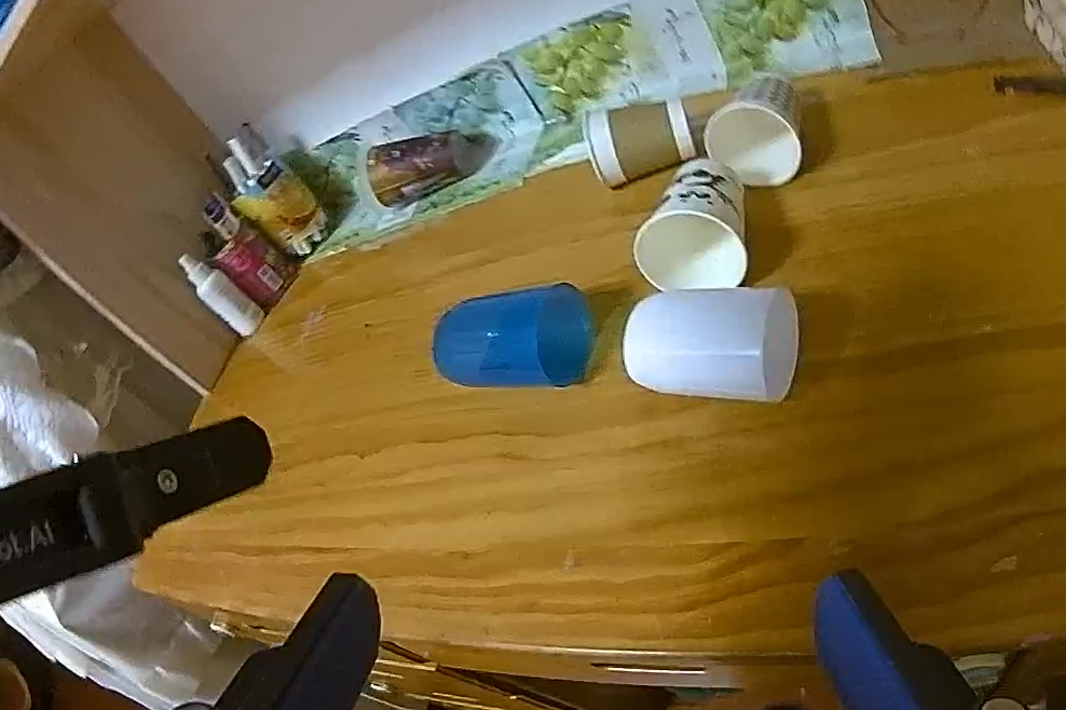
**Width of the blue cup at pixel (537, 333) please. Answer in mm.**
63 mm

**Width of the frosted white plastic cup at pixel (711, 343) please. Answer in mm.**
59 mm

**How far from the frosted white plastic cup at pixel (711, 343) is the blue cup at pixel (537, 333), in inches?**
4.5 in

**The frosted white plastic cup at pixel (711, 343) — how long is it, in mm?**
98 mm

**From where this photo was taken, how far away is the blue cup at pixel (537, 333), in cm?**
40.9 cm

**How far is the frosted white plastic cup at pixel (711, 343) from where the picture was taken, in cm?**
35.0 cm

